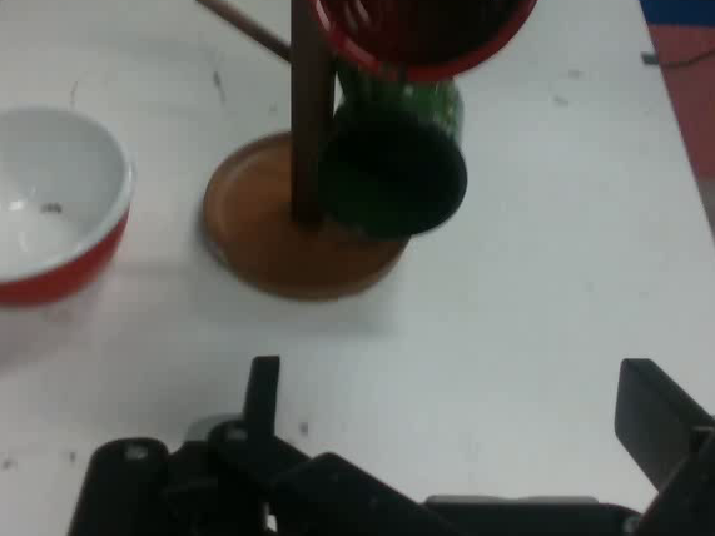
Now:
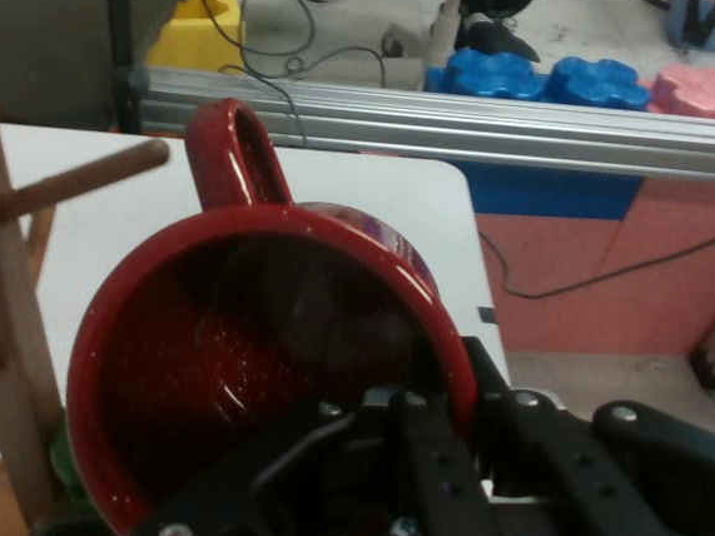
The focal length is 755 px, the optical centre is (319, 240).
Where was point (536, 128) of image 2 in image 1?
out of view
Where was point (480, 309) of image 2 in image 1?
[642, 53]
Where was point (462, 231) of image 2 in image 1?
out of view
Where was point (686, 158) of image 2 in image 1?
out of view
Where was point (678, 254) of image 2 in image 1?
out of view
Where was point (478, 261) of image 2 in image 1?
[639, 17]
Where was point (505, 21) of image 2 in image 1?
out of view
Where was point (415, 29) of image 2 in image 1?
out of view
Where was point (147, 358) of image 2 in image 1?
out of view
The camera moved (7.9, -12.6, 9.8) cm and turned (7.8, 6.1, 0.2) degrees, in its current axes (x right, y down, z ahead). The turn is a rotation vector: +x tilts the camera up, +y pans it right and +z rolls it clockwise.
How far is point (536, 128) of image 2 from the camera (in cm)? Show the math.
Same point in image 1: out of view, so can't triangulate
Depth ≈ 92.3 cm
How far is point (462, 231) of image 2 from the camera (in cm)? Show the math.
Same point in image 1: out of view, so can't triangulate
Depth ≈ 68.6 cm
